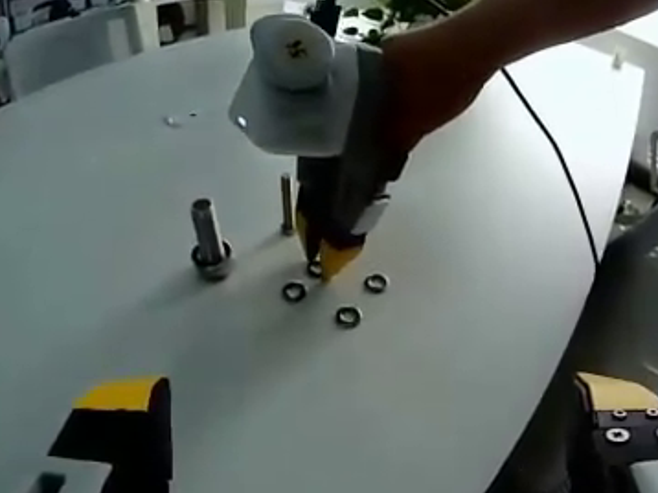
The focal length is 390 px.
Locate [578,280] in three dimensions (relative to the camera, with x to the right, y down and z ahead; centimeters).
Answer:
(23.4, 3.7, 31.4)

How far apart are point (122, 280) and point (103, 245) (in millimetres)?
60

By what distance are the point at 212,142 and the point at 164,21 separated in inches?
125.52

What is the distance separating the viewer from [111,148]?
49.8 centimetres

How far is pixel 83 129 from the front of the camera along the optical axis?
55.2cm

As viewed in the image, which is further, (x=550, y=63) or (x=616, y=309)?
(x=550, y=63)

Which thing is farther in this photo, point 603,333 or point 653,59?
point 653,59

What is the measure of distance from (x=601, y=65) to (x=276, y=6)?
9.872 ft

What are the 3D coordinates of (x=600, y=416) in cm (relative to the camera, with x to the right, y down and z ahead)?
(6.8, 4.6, 7.6)

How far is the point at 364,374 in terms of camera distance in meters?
0.255

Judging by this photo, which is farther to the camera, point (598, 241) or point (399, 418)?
point (598, 241)

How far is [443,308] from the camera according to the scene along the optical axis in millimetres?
297

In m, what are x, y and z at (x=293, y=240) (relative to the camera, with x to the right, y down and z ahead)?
(-0.033, -0.006, 0.356)

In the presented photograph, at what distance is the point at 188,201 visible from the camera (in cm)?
39.9

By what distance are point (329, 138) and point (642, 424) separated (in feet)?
0.607

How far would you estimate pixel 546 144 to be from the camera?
0.535 metres

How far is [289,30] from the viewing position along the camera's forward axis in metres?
0.159

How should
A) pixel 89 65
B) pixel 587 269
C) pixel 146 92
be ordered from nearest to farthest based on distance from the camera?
pixel 587 269 → pixel 146 92 → pixel 89 65

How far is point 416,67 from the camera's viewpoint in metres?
0.204

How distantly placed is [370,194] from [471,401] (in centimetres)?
15.5

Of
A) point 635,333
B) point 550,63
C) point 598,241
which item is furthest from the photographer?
point 550,63

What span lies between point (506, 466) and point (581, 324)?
0.485 ft

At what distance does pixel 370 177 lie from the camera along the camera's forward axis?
23.4 centimetres
